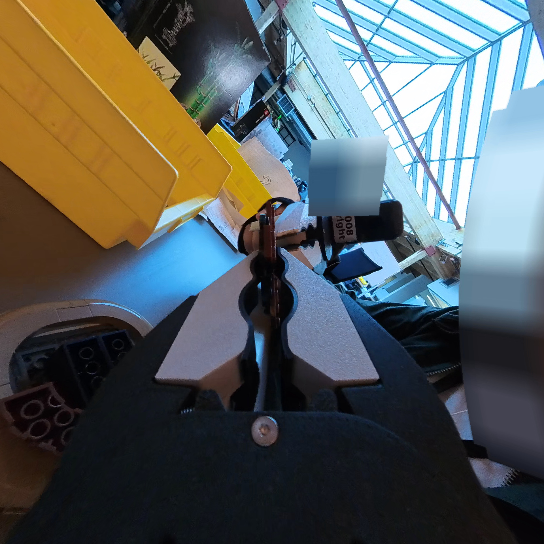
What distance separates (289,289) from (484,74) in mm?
7167

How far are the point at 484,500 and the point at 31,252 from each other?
9.24 inches

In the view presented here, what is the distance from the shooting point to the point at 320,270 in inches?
9.87

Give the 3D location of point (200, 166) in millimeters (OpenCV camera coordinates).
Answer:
(-108, -159, 344)

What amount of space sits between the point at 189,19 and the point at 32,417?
1.601 feet

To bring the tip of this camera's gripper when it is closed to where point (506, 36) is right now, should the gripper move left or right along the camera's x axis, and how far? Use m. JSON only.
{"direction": "right", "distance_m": 3.942}

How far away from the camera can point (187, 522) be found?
1.53 inches

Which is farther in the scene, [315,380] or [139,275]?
[139,275]

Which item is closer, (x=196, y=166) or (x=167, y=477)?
(x=167, y=477)

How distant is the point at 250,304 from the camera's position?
107 mm

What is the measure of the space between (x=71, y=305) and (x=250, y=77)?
517 millimetres

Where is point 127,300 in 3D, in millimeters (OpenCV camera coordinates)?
(-119, 24, 188)

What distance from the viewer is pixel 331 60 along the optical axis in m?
4.797

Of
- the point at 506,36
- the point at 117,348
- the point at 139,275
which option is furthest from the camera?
the point at 506,36

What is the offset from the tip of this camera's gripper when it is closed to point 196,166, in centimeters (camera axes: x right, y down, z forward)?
(-11.3, -14.4, 19.0)

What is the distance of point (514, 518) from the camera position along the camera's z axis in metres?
0.193

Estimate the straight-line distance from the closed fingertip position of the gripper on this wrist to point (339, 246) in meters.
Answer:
0.203

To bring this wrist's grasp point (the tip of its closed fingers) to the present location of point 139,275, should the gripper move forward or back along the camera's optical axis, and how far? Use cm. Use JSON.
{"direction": "forward", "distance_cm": 6.1}

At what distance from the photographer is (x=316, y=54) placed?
4.753 metres

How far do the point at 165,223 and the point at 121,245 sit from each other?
0.168 feet

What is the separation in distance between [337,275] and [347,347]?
52.68 inches

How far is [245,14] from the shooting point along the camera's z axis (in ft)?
1.189

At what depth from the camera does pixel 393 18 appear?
484.7cm

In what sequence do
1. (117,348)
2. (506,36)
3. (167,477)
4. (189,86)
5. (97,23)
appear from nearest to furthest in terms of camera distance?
(167,477), (117,348), (97,23), (189,86), (506,36)

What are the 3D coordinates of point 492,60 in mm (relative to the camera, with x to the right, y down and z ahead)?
(4052, -3885, 4193)

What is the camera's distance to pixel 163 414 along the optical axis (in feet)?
0.185

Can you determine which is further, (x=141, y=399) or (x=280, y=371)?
(x=280, y=371)
